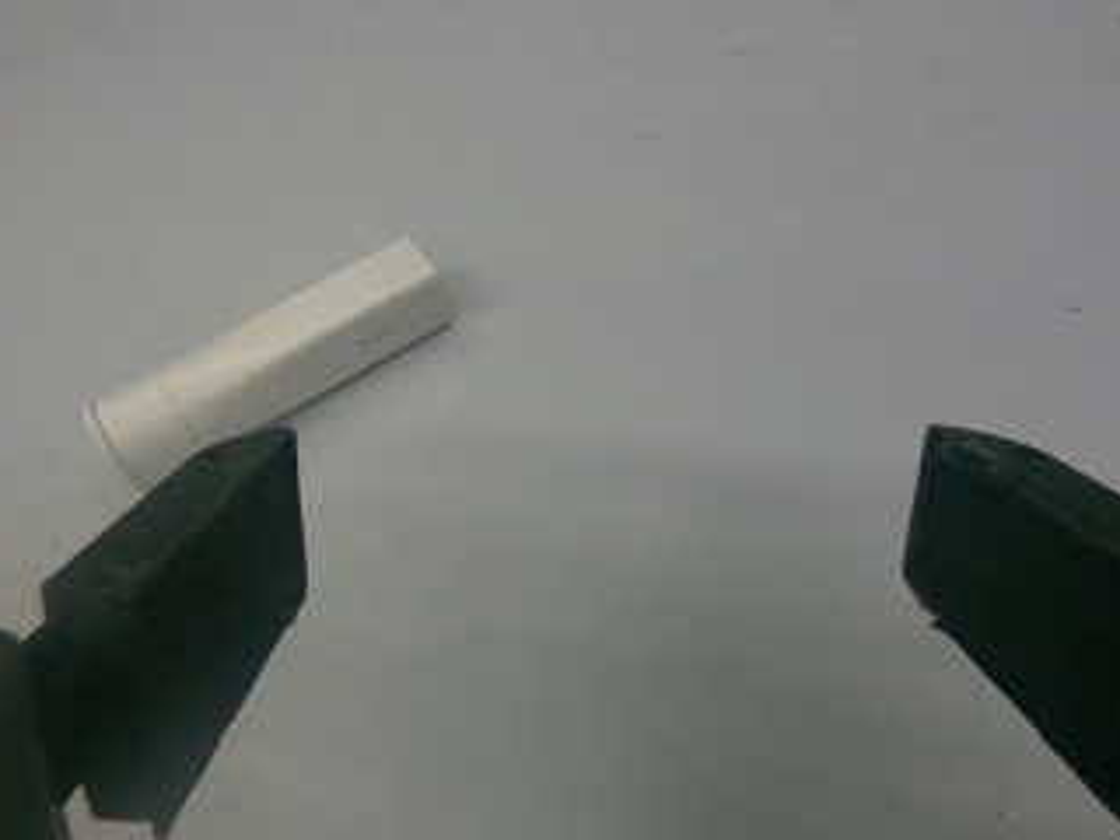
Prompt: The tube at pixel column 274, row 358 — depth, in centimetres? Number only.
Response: 18

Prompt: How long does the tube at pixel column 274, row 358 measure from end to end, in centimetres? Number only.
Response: 9

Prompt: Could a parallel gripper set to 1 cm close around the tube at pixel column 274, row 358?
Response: No

